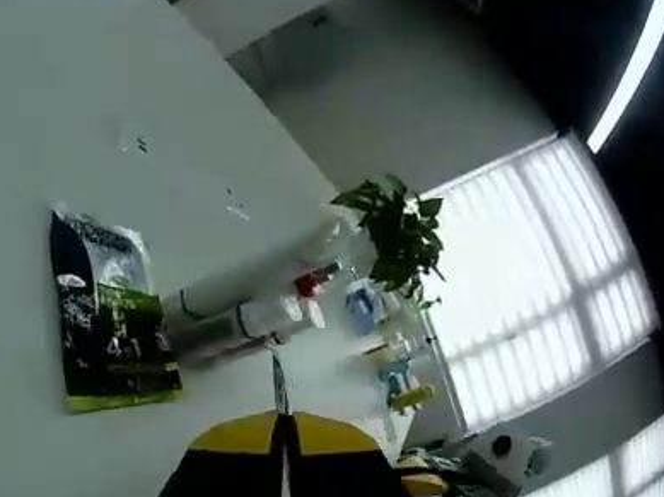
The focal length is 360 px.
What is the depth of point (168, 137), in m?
0.463
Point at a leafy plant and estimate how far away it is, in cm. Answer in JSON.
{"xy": [398, 221], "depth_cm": 101.9}
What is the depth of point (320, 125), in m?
2.811
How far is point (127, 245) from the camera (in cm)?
30.4
